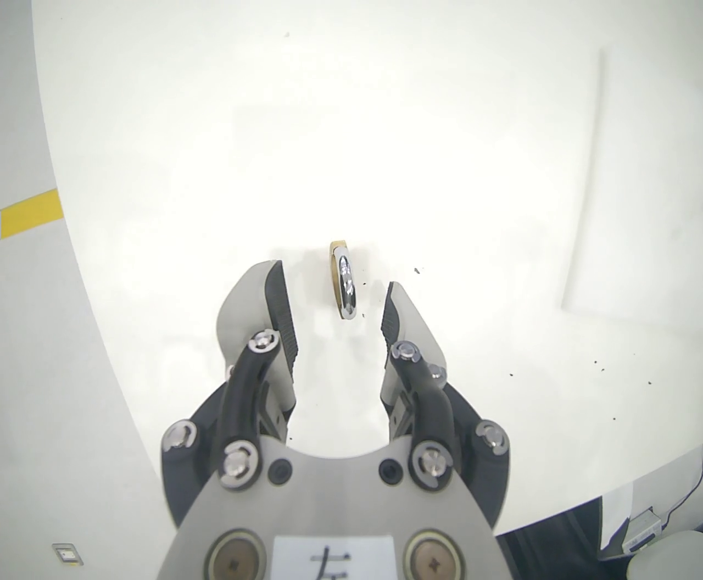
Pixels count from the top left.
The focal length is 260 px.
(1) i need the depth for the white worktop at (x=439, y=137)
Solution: 0.171 meters.
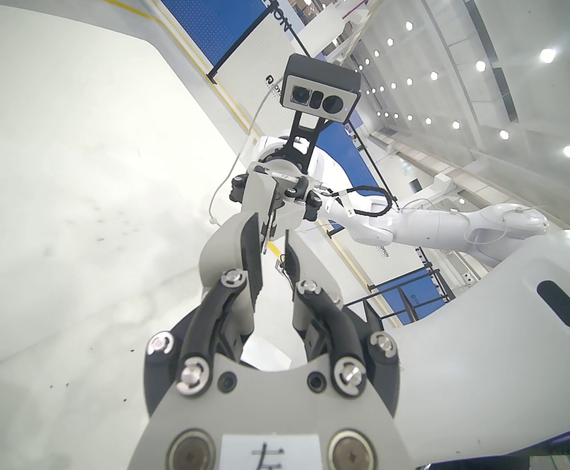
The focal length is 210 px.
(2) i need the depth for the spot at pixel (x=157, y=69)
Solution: 0.495 meters.
